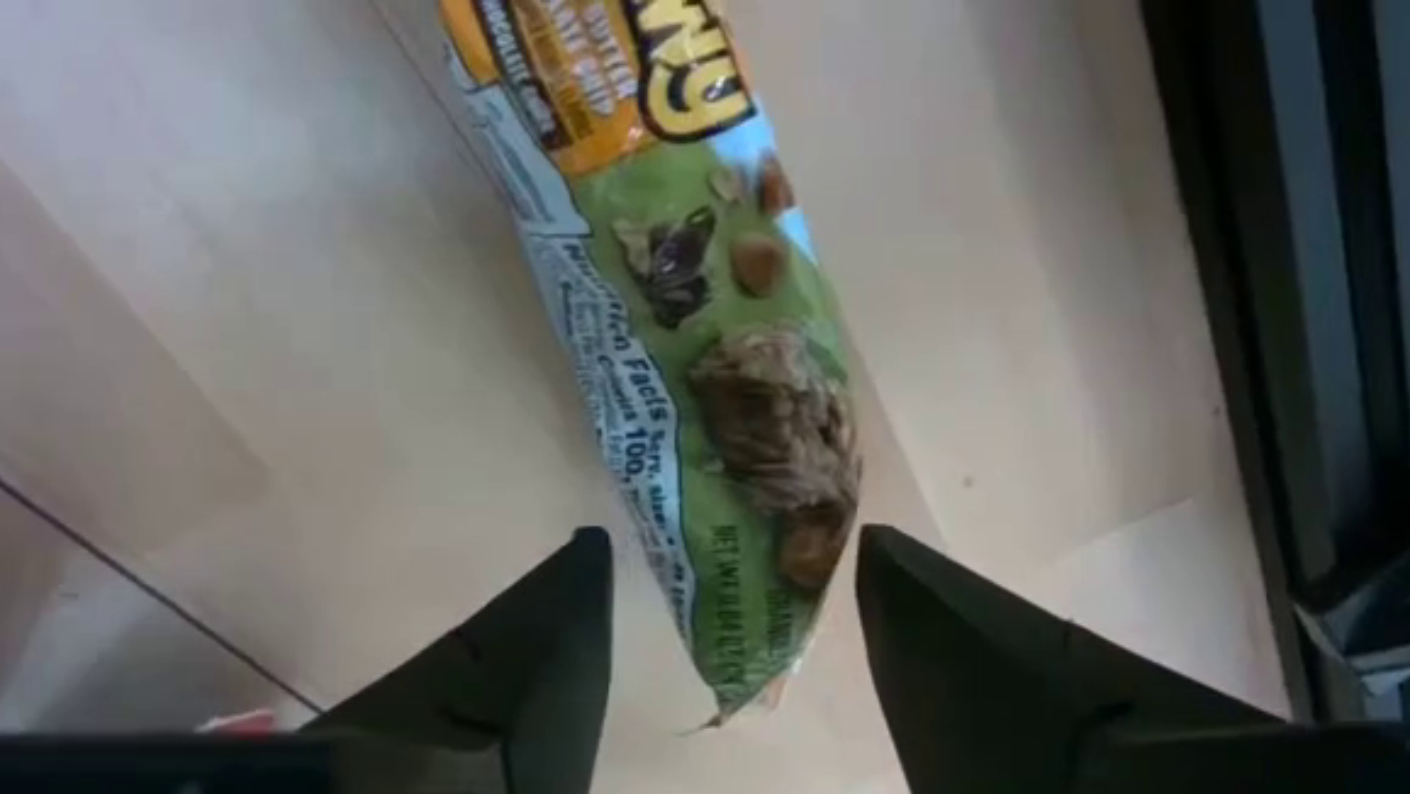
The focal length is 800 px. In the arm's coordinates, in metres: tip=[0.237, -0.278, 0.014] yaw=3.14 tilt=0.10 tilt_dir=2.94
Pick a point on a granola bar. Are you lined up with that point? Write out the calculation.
Granola bar: at (661, 317)
Spot straight below the gripper: (754, 567)
Error right in the picture ≈ -0.013 m
Error up in the picture ≈ 0.037 m
Picture right, in the arm's axes = (cos(yaw), sin(yaw)) = (cos(3.14), sin(3.14)) = (-1.000, 0.002)
Picture up, in the arm's axes = (-sin(yaw), cos(yaw)) = (-0.002, -1.000)
Move = error right × picture right + error up × picture up = -0.013 × (-1.000, 0.002) + 0.037 × (-0.002, -1.000) = (0.013, -0.037) m
New position = tip + move = (0.237, -0.278) + (0.013, -0.037) = (0.250, -0.315) m
Distance to move = √(0.013² + (-0.037)²) = 0.039 m
Lined up (within 0.02 m)? 0.039 ≥ 0.02, so no
